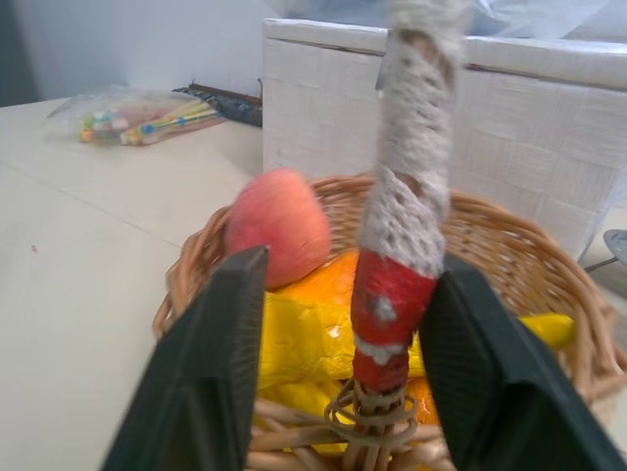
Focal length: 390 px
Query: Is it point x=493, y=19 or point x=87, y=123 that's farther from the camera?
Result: Point x=87, y=123
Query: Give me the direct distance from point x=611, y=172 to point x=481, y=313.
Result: 24.3 centimeters
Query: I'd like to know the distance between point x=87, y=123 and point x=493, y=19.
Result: 58.4 centimeters
